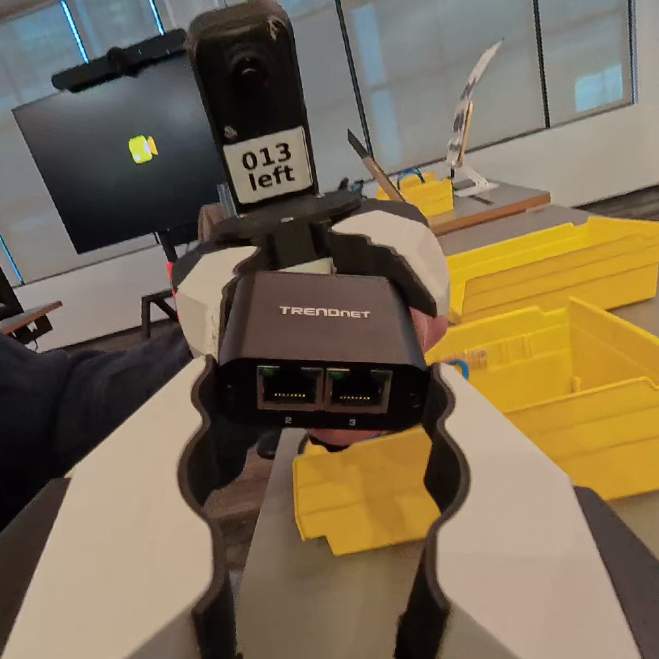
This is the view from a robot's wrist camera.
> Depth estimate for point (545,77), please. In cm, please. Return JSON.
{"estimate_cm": 494.7}
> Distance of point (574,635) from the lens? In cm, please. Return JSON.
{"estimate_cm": 6.2}
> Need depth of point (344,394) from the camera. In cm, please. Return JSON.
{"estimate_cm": 13.3}
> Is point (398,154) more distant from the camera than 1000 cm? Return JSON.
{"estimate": false}
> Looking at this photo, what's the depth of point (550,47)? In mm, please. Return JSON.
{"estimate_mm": 4893}
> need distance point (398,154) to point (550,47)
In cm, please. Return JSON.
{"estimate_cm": 144.5}
